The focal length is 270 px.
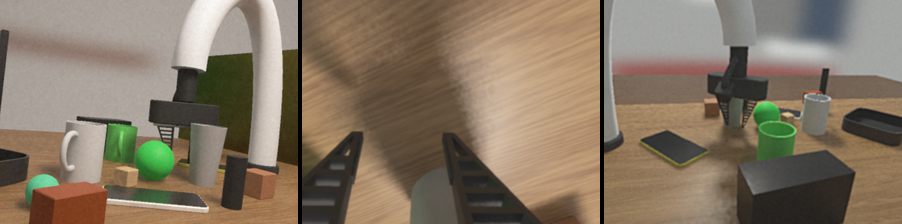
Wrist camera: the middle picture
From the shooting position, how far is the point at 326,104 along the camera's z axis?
0.132m

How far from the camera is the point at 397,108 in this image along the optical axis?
14.1cm

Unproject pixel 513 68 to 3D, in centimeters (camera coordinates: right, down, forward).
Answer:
(3.0, -2.2, 14.1)

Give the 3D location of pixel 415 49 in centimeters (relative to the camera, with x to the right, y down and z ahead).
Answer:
(-1.7, -3.0, 12.5)

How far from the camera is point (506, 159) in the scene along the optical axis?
0.173 metres

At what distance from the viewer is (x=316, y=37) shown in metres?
0.114

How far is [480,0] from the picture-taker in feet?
0.392

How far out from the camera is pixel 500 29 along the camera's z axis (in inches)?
5.05

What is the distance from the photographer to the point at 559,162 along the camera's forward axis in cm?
18.2

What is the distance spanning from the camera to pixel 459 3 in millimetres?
119

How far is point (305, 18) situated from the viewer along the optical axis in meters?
0.109
